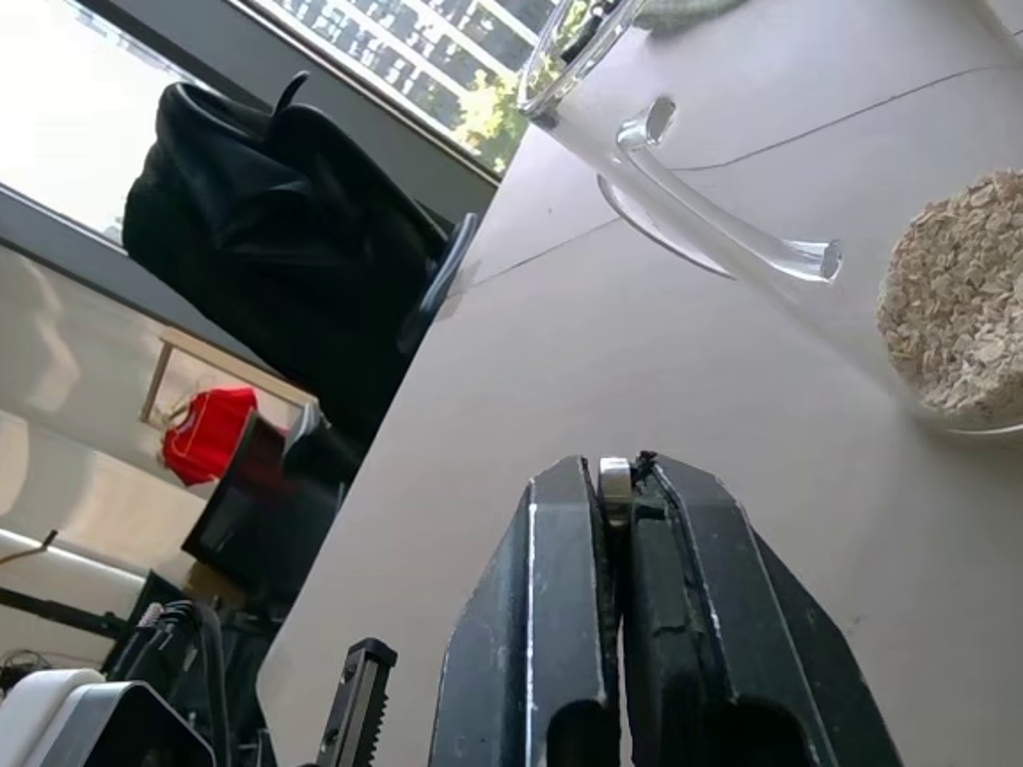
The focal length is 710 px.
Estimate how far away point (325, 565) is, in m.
0.600
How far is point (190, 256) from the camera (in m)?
0.979
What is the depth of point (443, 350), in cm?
57.5
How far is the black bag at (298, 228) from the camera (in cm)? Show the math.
Real span ≈ 32.7 cm
Edges: (218, 324), (363, 151)
Span in the image = √((363 - 218)² + (324 - 151)²) = 226 px
Distance from the camera = focal length · real span / span in the image = 710 · 32.7 / 226 = 102.7 cm
